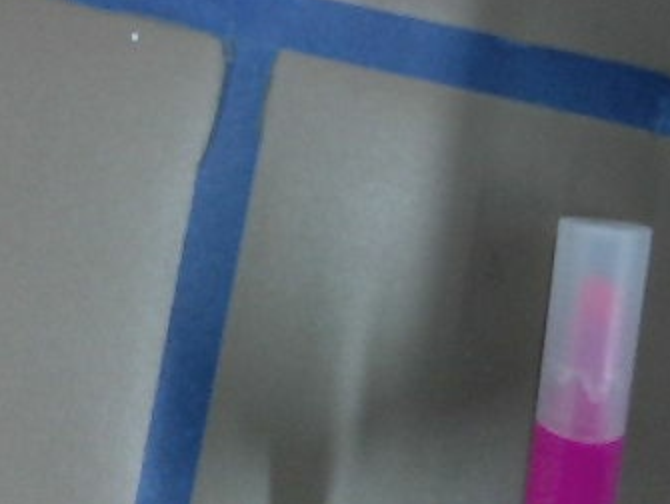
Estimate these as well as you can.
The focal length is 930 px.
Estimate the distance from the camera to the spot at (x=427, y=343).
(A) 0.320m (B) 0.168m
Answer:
B
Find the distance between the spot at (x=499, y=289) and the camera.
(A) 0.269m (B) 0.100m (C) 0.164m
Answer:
C
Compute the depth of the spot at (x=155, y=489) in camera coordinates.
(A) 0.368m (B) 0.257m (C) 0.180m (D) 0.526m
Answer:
C
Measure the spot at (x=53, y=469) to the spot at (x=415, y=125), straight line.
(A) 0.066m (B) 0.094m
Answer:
B
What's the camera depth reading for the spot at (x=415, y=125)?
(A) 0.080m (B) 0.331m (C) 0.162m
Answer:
C
